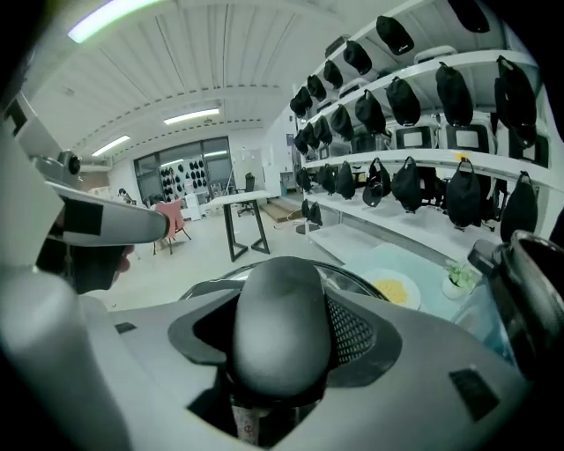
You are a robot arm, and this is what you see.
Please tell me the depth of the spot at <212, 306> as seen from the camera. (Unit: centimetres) Around 7.2 centimetres
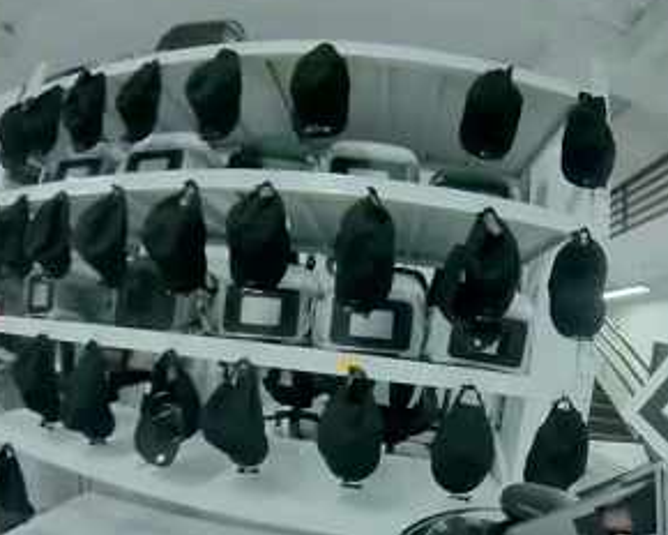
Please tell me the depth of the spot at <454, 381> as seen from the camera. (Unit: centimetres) Around 72.3 centimetres
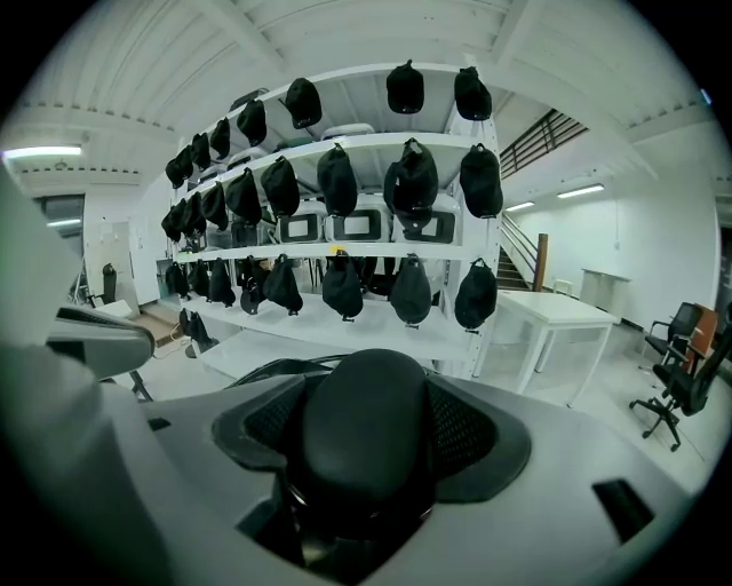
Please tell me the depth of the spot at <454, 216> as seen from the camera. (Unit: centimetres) Around 70.5 centimetres
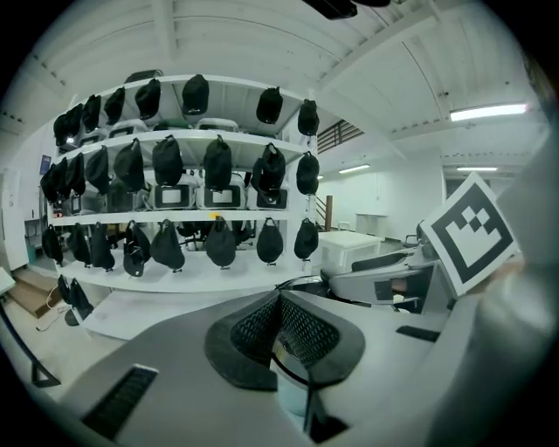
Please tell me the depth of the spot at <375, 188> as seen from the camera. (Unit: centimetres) Around 355.5 centimetres
